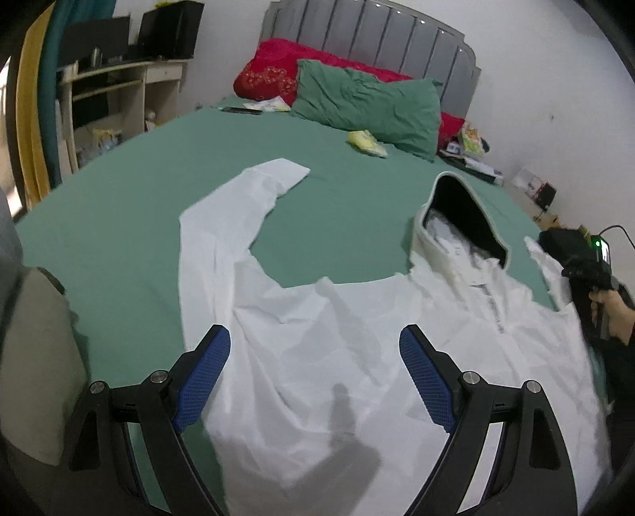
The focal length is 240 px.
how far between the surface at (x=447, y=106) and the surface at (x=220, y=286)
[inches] Roughly 67.9 inches.
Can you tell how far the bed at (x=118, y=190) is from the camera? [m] Roughly 0.274 meters.
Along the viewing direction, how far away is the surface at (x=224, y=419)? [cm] Roughly 12.1 centimeters.
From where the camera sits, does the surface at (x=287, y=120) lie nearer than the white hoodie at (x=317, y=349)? No.
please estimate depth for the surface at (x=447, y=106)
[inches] Roughly 47.4 inches.
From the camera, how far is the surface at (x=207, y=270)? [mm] Roughly 201 millimeters.
